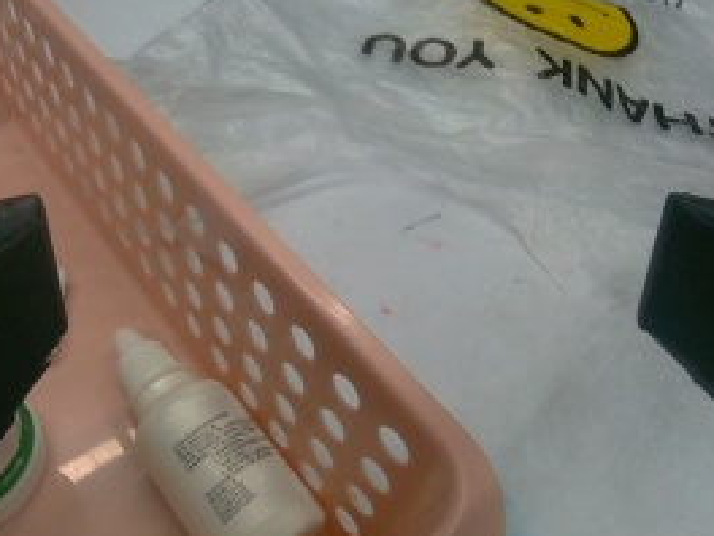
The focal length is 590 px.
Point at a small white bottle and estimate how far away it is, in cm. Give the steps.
Position in the image: (215, 461)
Edges: (156, 486), (249, 416)
Size in pixels = sqrt((249 - 156)^2 + (486 - 416)^2) = 116 px
Real size: about 3.0 cm
Depth = focal length * real size / size in pixels = 590 * 3.0 / 116 = 15.3 cm
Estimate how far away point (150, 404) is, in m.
0.17
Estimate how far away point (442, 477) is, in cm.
11.0
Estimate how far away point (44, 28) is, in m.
0.18
